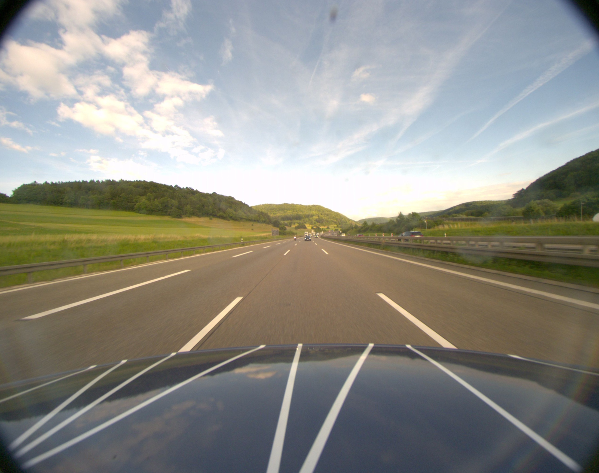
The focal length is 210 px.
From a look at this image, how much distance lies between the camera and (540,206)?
57169 millimetres

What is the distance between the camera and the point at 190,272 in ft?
33.8

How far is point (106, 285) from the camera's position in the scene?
7.88m

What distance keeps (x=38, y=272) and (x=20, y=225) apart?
379 ft

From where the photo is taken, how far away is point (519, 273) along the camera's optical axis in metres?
6.81

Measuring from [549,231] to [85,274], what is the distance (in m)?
41.3

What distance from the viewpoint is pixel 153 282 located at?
8180mm

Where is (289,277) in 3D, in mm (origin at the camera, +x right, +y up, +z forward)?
(-456, -1556, 8544)

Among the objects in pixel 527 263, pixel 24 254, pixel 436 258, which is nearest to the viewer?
pixel 527 263

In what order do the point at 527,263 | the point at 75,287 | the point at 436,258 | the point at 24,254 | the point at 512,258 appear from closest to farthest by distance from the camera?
the point at 527,263 < the point at 512,258 < the point at 75,287 < the point at 436,258 < the point at 24,254

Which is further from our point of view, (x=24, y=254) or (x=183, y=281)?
(x=24, y=254)

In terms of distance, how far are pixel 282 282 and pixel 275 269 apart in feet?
9.65

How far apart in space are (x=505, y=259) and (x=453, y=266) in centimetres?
207

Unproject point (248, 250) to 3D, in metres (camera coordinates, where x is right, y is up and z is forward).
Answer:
(-6.19, -1.36, 24.96)

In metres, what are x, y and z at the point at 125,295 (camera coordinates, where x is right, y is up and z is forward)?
(-5.29, -1.72, 6.35)

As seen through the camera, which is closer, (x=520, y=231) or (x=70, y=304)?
(x=70, y=304)

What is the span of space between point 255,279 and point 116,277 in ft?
21.9

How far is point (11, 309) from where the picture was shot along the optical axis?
536 cm

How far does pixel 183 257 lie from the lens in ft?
59.5

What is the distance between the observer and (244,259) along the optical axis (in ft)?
50.2

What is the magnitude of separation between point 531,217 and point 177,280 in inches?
3360

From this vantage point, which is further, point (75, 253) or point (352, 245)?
point (352, 245)

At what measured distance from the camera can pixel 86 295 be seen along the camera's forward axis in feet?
21.6
